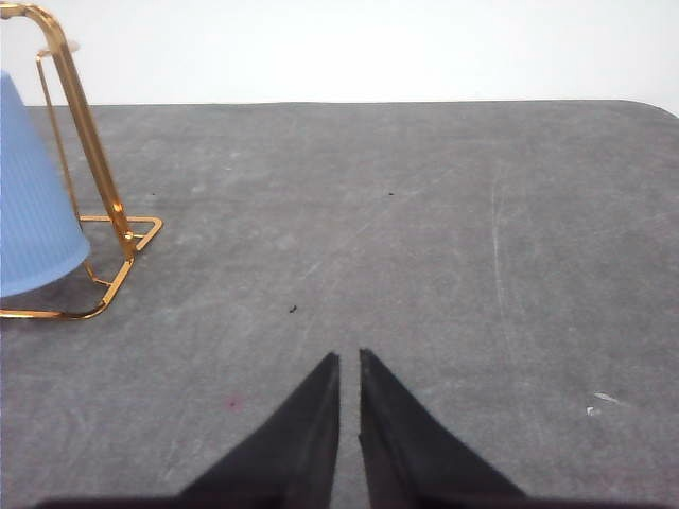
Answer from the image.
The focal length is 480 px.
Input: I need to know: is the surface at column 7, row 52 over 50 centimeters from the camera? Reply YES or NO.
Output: YES
